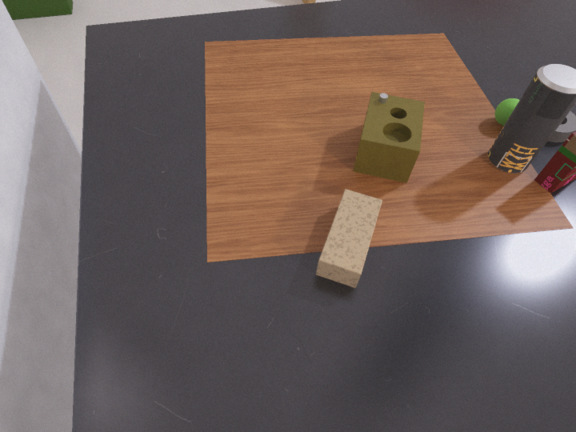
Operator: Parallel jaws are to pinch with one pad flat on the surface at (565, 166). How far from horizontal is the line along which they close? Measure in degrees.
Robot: 0
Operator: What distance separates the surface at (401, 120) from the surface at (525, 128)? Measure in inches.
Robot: 5.7
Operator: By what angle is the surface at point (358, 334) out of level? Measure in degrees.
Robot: 0
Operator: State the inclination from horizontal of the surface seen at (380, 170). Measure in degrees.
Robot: 90
